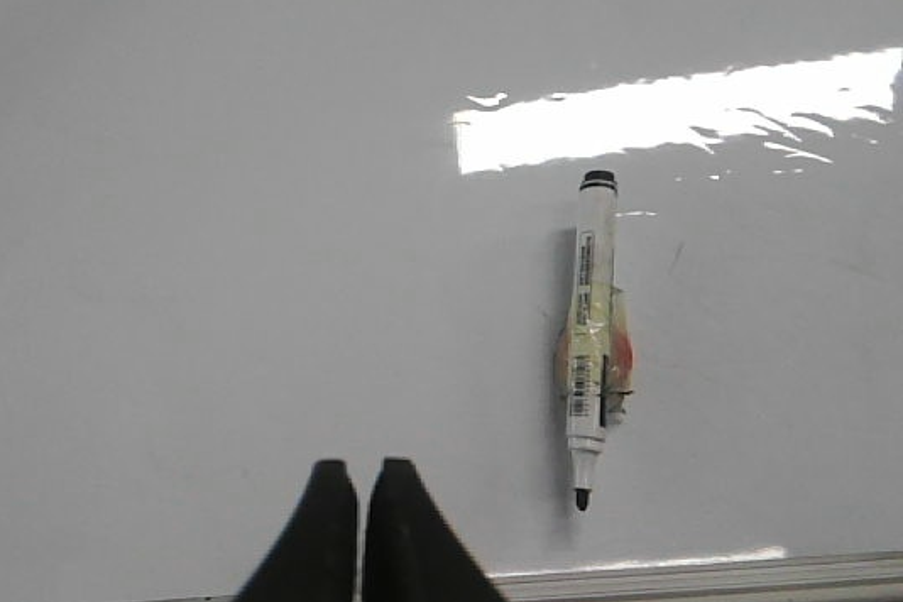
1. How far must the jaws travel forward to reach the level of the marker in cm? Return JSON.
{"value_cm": 19.8}
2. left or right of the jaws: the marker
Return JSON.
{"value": "right"}
